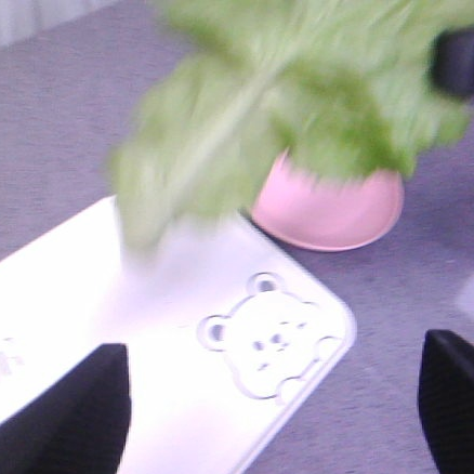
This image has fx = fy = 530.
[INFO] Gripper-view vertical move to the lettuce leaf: up
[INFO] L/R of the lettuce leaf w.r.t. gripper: right
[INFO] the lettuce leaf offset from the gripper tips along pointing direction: 112 millimeters
